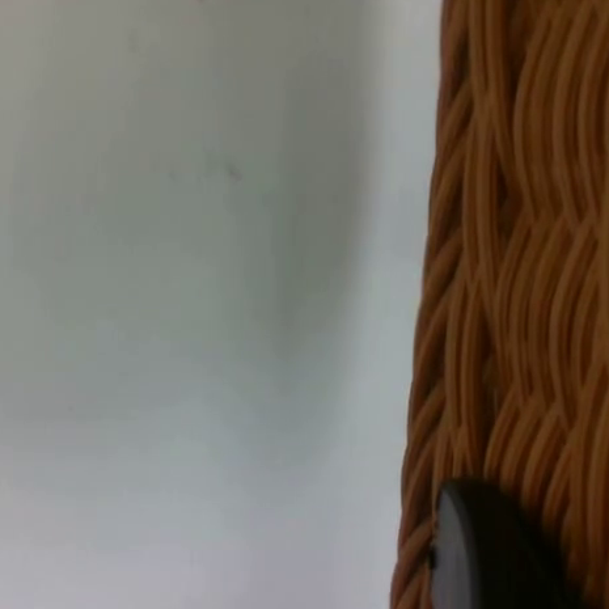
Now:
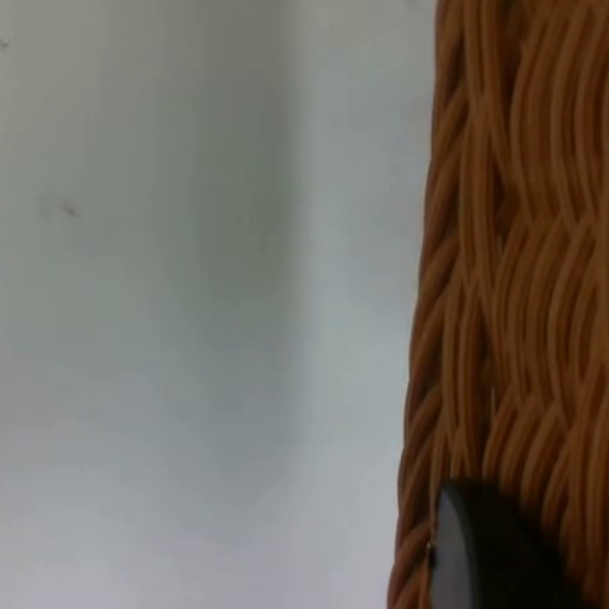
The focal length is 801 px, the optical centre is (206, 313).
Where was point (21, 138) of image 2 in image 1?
[205, 93]
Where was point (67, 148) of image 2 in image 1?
[243, 111]
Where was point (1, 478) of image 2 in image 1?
[135, 428]
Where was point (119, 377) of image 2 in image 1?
[253, 346]
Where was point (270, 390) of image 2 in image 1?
[383, 382]
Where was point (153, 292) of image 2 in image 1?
[296, 267]
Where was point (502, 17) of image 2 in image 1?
moved
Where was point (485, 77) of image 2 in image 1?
moved
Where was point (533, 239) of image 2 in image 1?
moved
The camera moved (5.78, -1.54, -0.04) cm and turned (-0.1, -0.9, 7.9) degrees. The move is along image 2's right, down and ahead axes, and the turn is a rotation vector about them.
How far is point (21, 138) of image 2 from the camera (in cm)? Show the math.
In image 1: (205, 93)
Lens distortion: small
Corrected for the turn = (205, 93) rotated by (0.1, 0.9, -7.9) degrees = (187, 93)
Disparity in x = 187 − 21 = 166 px
Pixels from centre = 187 − 206 = -19 px
Depth = (focal length × move right − pixels from centre × move ahead) ÷ disparity = (801 × 5.78 − (-19) × (-0.04)) ÷ 166 = (4629.78 − 0.76) ÷ 166 = 4629.02 ÷ 166 = 27.9 cm
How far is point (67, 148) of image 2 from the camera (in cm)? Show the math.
In image 1: (243, 111)
Lens distortion: small
Corrected for the turn = (243, 111) rotated by (0.1, 0.9, -7.9) degrees = (227, 105)
Disparity in x = 227 − 67 = 160 px
Pixels from centre = 227 − 206 = 21 px
Depth = (focal length × move right − pixels from centre × move ahead) ÷ disparity = (801 × 5.78 − 21 × (-0.04)) ÷ 160 = (4629.78 − (-0.84)) ÷ 160 = 4630.62 ÷ 160 = 28.9 cm
